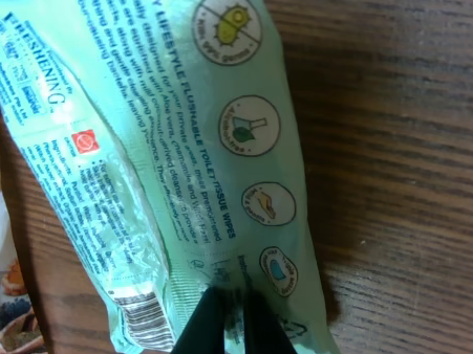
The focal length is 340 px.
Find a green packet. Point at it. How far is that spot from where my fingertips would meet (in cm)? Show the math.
Where the fingertips would meet: at (244, 307), depth ≈ 9.5 cm
Green packet: at (138, 78), depth ≈ 6.9 cm
Forward = object depth - fingertip depth = 6.9 - 9.5 = -2.6 cm
Right of the fingertips ≈ -2.1 cm
Down from the fingertips ≈ -5.6 cm
Total distance = √(forward² + right² + down²) = √((-2.6)² + (-2.1)² + (-5.6)²) = 6.5 cm
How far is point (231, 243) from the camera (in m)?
0.084
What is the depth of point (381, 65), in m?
0.086
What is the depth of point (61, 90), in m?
0.074
